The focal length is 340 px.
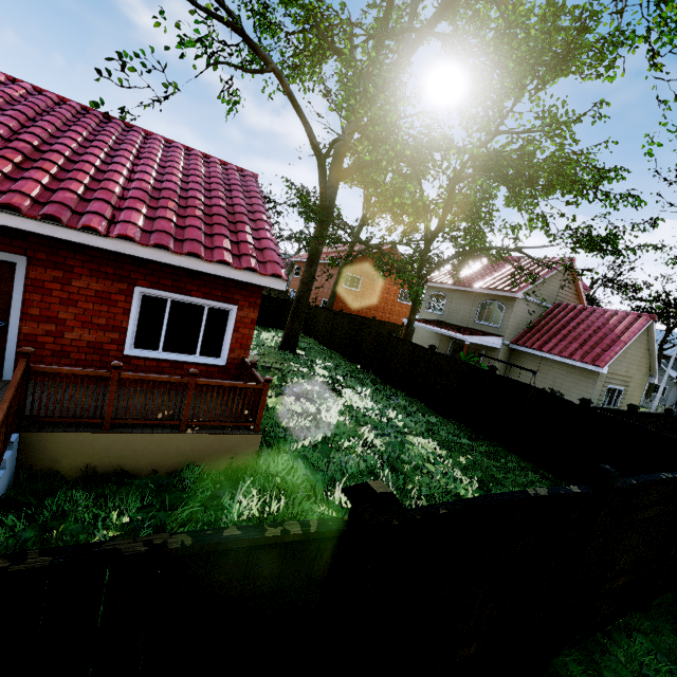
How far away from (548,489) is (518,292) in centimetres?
1967

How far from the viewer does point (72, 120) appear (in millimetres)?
8352

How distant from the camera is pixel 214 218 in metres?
7.82

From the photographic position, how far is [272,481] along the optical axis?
6.36m

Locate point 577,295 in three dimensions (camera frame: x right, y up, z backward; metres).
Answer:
(16.66, 2.99, -23.64)

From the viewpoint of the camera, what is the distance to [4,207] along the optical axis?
5203 millimetres

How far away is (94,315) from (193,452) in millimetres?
3276

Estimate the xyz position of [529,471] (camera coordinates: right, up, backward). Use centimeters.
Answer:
(544, -378, -965)

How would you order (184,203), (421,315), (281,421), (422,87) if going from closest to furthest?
(184,203), (281,421), (422,87), (421,315)

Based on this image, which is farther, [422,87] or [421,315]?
[421,315]

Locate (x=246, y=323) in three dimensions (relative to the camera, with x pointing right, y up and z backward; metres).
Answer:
(-2.12, 0.36, -7.86)

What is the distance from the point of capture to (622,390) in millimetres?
19062

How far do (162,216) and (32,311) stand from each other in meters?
2.86

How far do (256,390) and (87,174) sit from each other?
5484mm

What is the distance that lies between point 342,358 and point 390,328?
11.6m

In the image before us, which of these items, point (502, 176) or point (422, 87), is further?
point (502, 176)

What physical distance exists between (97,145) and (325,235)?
1129 centimetres

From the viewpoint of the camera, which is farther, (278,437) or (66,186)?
(278,437)

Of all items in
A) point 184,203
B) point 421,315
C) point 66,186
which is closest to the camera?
point 66,186

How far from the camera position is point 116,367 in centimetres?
513

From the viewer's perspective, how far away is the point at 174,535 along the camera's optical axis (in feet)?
5.29

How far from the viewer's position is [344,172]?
57.1 feet

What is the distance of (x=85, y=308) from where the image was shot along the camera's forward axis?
639cm
